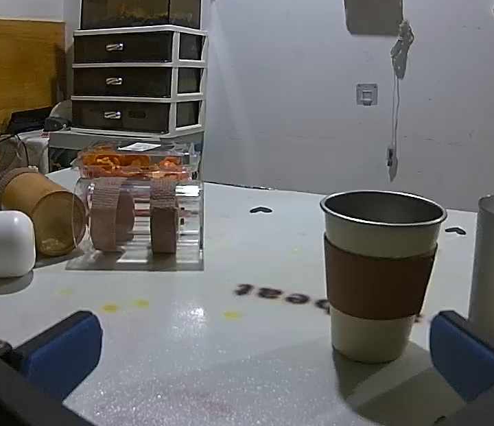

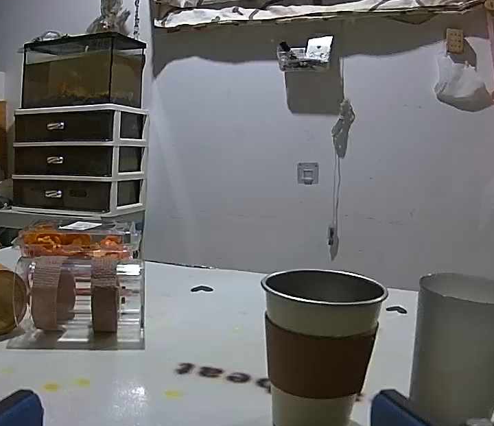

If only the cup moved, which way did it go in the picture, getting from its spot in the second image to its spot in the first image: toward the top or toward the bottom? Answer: toward the top
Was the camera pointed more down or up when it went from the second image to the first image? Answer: down
